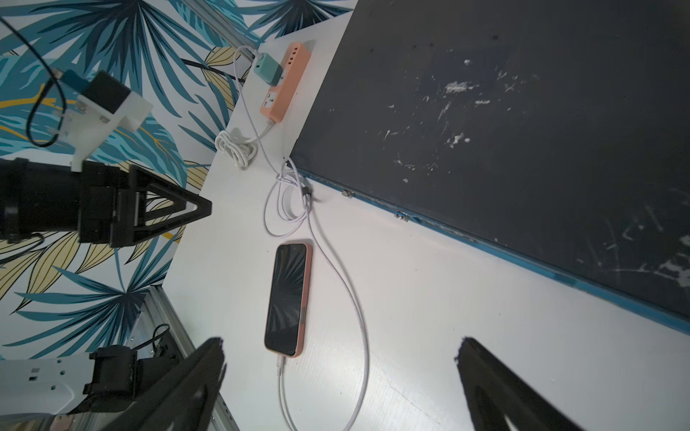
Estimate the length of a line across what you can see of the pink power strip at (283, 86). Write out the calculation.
True size ≈ 16.1 cm
Opposite edges: (269, 118), (302, 44)
Size in pixels = √((302 − 269)² + (118 − 44)²) = 81 px
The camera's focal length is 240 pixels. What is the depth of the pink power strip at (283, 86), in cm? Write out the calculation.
Distance from the camera = focal length × true size ÷ size in pixels = 240 × 16.1 ÷ 81 = 47.7 cm
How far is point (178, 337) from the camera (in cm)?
53.3
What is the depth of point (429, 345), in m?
0.24
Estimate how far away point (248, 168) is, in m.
0.56
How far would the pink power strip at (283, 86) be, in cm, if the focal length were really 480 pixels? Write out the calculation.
Distance from the camera = focal length × true size ÷ size in pixels = 480 × 16.1 ÷ 81 = 95.4 cm
